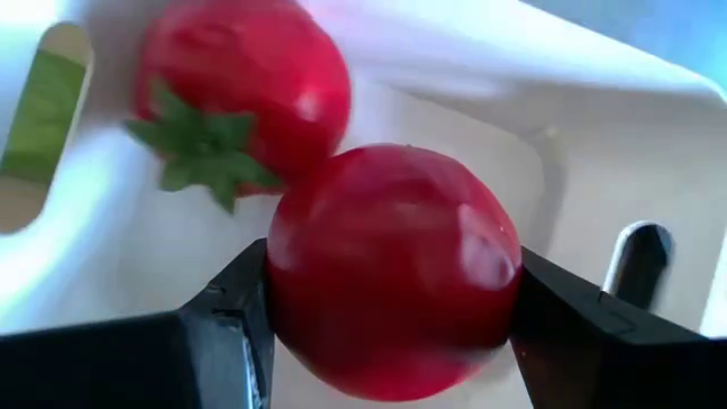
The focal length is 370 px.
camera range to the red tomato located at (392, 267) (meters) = 0.074
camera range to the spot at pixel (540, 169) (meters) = 0.174
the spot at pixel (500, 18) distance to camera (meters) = 0.114
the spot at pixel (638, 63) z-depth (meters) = 0.118
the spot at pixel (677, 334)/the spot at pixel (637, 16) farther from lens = spot at pixel (637, 16)
